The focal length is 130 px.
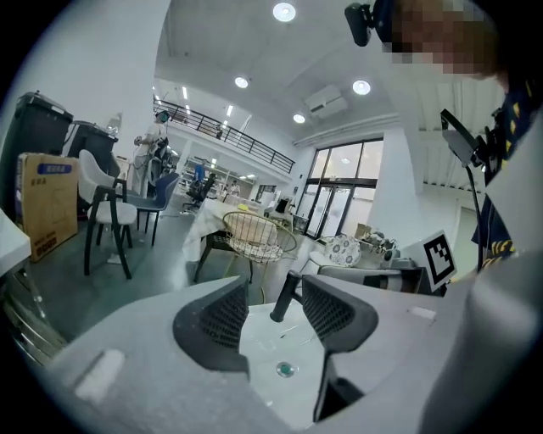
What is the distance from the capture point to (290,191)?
608.5cm

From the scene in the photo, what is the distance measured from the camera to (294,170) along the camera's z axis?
623.0 cm

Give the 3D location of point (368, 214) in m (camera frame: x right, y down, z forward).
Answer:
(2.961, -0.002, 3.457)

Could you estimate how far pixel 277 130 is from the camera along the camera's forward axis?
5755 millimetres

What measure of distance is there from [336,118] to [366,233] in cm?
456.6

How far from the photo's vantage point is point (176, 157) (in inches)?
169.29

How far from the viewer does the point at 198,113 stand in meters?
3.916

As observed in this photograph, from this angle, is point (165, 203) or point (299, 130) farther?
point (299, 130)

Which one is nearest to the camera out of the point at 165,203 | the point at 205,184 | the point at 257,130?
the point at 165,203

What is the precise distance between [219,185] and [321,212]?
437.8 cm

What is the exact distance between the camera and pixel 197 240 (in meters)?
0.825

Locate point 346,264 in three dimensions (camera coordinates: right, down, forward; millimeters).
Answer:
(728, 500, 1130)

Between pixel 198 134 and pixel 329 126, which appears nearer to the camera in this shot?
pixel 198 134

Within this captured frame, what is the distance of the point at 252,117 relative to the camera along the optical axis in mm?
5090

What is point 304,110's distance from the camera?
172.12 inches

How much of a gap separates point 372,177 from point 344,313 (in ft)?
15.962

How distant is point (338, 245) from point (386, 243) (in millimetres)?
2093

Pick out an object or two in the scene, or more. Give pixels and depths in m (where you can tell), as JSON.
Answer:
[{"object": "basin drain", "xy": [285, 369]}, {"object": "faucet", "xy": [283, 296], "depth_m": 0.345}]
